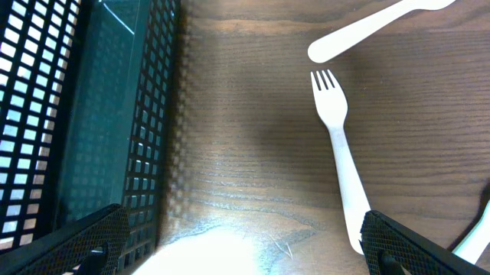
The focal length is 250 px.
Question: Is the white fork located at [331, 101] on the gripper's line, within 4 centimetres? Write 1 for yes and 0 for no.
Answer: 0

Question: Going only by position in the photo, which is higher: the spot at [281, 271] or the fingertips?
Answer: the fingertips

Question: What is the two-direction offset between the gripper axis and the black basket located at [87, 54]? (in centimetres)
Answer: 16.3 centimetres left, 4.2 centimetres up

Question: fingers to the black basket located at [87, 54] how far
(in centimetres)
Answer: 25.9 centimetres

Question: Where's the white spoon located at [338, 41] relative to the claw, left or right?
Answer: right

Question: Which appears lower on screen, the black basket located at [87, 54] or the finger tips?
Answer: the finger tips

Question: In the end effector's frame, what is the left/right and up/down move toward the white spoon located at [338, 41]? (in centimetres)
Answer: 8.8 centimetres right, 5.6 centimetres up

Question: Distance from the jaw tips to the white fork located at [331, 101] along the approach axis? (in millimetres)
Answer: 136 millimetres

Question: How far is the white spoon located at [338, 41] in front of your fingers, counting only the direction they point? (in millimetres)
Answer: 177 millimetres

